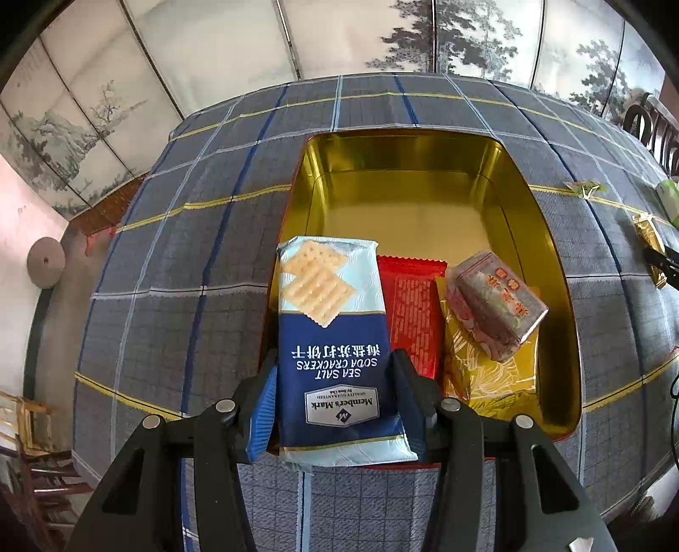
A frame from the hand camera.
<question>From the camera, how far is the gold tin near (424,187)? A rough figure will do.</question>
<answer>22 cm</answer>
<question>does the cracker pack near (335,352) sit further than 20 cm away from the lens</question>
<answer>no</answer>
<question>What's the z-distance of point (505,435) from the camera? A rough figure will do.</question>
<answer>6 cm</answer>
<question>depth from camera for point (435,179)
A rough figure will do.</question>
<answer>22 cm</answer>
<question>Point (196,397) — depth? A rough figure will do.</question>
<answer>17 cm</answer>
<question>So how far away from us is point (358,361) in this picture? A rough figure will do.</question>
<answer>11 cm</answer>
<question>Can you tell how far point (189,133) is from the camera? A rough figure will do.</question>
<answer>37 cm</answer>
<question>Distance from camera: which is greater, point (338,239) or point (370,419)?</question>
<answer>point (338,239)</answer>
